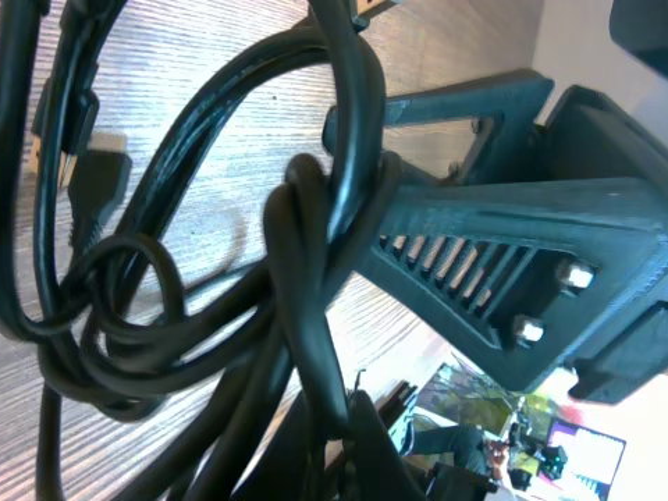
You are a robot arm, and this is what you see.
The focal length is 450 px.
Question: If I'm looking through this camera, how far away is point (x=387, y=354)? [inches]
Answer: 21.3 in

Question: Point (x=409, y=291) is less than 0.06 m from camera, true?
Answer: No

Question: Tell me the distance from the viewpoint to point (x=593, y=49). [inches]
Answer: 27.9 in

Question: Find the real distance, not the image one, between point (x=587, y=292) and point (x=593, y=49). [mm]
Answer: 768 mm

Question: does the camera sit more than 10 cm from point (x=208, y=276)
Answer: Yes

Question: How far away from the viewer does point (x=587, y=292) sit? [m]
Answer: 0.110 m

